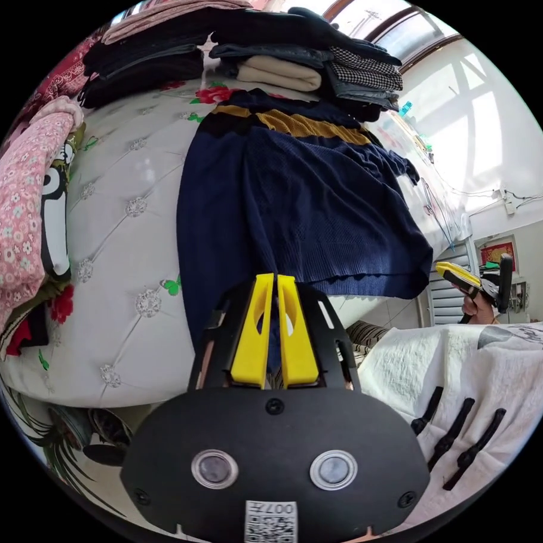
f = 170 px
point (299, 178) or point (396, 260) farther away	Point (396, 260).
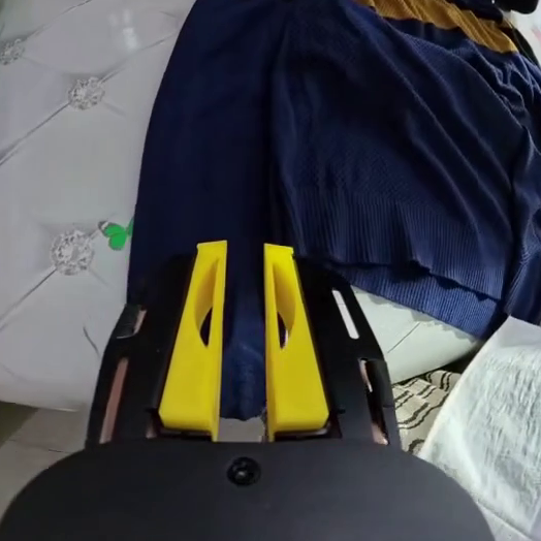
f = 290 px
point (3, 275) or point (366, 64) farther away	Point (366, 64).
